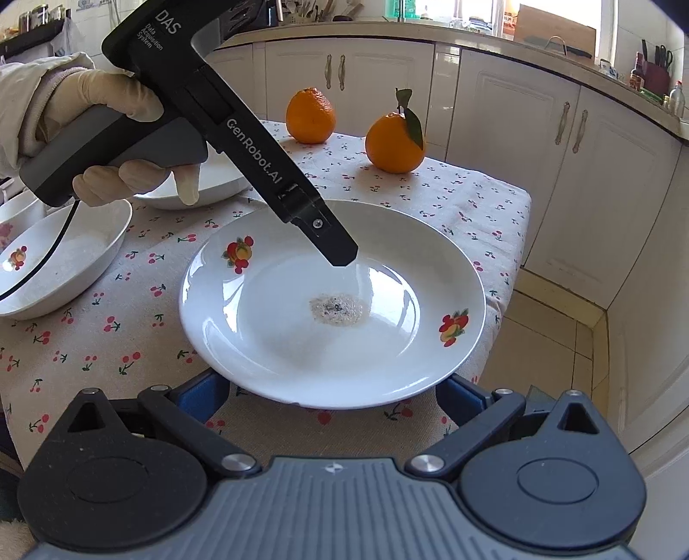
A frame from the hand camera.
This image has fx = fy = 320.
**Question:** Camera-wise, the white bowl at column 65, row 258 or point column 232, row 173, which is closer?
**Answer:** Going with the white bowl at column 65, row 258.

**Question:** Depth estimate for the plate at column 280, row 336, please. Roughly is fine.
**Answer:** About 170 mm from the camera.

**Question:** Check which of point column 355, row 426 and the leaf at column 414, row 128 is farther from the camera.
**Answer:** the leaf at column 414, row 128

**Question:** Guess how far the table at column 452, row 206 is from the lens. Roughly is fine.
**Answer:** I'd estimate 328 mm.

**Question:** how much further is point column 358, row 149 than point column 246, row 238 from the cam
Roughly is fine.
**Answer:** I'd say 258 mm.

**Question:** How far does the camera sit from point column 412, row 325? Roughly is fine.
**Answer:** 179 mm from the camera.

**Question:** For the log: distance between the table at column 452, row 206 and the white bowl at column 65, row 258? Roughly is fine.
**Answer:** Somewhere around 414 mm.

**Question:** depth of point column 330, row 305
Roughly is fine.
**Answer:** Its depth is about 190 mm.

